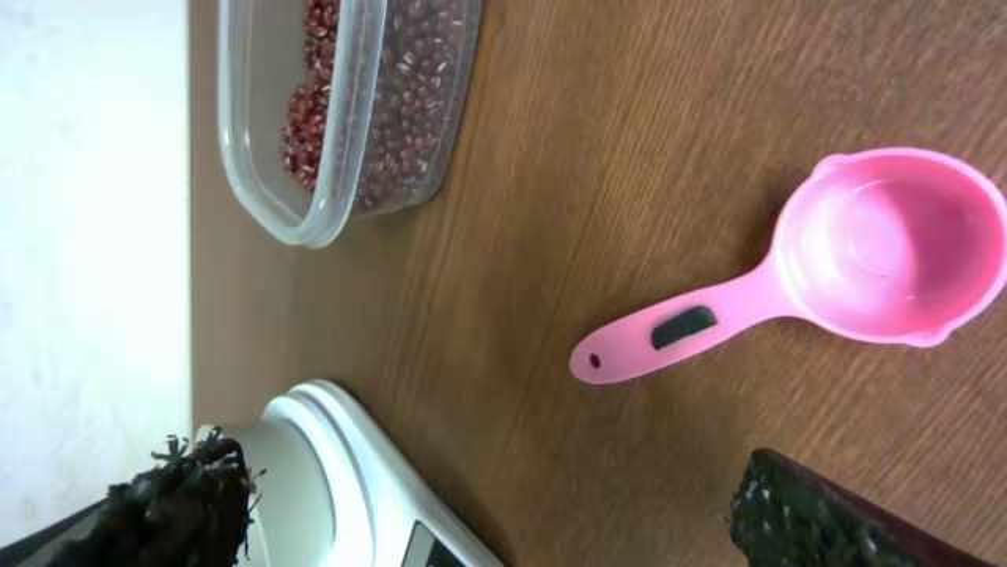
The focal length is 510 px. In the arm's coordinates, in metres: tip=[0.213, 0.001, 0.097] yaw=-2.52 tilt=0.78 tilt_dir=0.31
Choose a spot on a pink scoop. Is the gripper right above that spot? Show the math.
Pink scoop: pixel (883, 268)
Where the gripper would land: (705, 349)
Error right in the picture ≈ 0.042 m
Error up in the picture ≈ 0.031 m
Picture right, in the arm's axes = (cos(yaw), sin(yaw)) = (cos(-2.52), sin(-2.52)) = (-0.813, -0.582)
Picture up, in the arm's axes = (-sin(yaw), cos(yaw)) = (0.582, -0.813)
Move = error right × picture right + error up × picture up = 0.042 × (-0.813, -0.582) + 0.031 × (0.582, -0.813) = (-0.016, -0.050) m
Goal = tip + move = (0.213, 0.001) + (-0.016, -0.050) = (0.197, -0.049) m
Distance to move = √((-0.016)² + (-0.050)²) = 0.052 m
Lined up (within 0.02 m)? 0.052 ≥ 0.02, so no
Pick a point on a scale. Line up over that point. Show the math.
Scale: pixel (397, 528)
Where the gripper would land: (705, 349)
Error right in the picture ≈ -0.161 m
Error up in the picture ≈ -0.146 m
Picture right, in the arm's axes = (cos(yaw), sin(yaw)) = (cos(-2.52), sin(-2.52)) = (-0.813, -0.582)
Picture up, in the arm's axes = (-sin(yaw), cos(yaw)) = (0.582, -0.813)
Move = error right × picture right + error up × picture up = -0.161 × (-0.813, -0.582) + (-0.146) × (0.582, -0.813) = (0.046, 0.212) m
Goal = tip + move = (0.213, 0.001) + (0.046, 0.212) = (0.259, 0.213) m
Distance to move = √(0.046² + 0.212²) = 0.217 m
Lined up already (within 0.02 m)? 0.217 ≥ 0.02, so no
